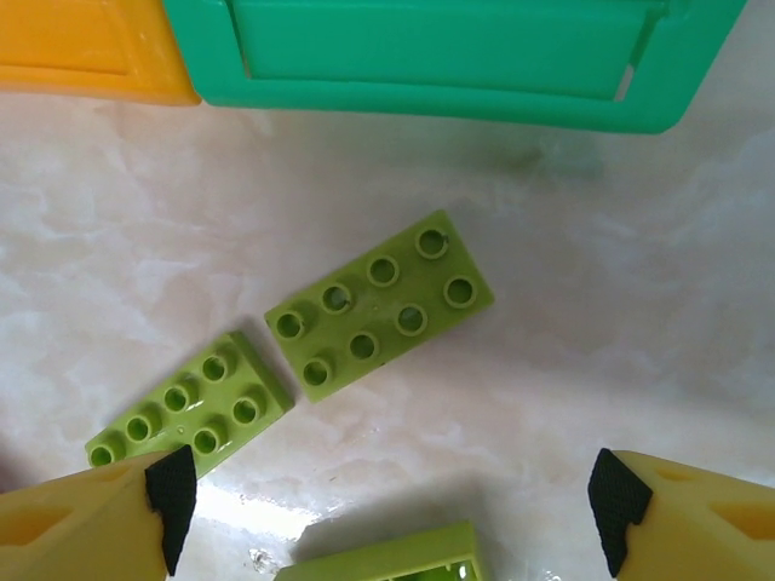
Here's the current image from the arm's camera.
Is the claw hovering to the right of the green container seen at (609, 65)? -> No.
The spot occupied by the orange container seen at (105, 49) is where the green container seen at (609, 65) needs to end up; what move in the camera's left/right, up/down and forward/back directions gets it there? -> Left by 12.1 centimeters, up by 1.1 centimeters, forward by 1.4 centimeters.
